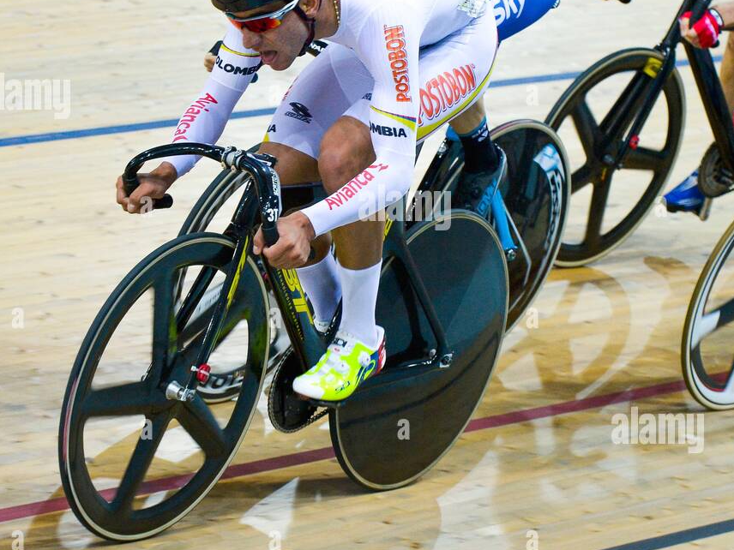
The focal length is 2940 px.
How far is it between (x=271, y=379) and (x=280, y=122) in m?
0.77

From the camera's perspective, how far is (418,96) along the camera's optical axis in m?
5.85

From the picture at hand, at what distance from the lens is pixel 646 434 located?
716 cm

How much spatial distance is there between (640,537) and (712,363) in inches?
64.1

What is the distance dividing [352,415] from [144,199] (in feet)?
2.62

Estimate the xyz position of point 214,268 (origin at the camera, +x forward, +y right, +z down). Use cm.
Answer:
(579, -30, -1)

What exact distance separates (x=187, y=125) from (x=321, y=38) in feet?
1.56

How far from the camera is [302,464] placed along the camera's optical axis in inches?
265

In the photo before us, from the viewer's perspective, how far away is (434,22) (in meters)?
6.04

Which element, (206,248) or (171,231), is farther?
(171,231)

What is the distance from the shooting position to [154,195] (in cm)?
580

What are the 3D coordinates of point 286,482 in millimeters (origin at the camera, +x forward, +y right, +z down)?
(6558, -179, 463)

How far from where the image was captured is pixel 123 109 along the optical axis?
1105cm

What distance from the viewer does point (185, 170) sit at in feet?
19.7

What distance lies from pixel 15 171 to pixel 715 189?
2.45m

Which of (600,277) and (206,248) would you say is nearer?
(206,248)

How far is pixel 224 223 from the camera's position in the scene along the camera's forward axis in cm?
950

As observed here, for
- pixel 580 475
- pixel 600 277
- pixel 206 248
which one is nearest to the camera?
pixel 206 248

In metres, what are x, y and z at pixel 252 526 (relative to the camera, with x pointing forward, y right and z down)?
(6.17, -0.24, 0.53)

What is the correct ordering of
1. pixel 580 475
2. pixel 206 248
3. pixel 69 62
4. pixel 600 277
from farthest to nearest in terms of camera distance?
1. pixel 69 62
2. pixel 600 277
3. pixel 580 475
4. pixel 206 248

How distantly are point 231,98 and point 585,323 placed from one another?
2.40 metres

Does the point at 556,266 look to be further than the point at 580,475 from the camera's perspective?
Yes

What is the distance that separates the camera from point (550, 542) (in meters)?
6.15
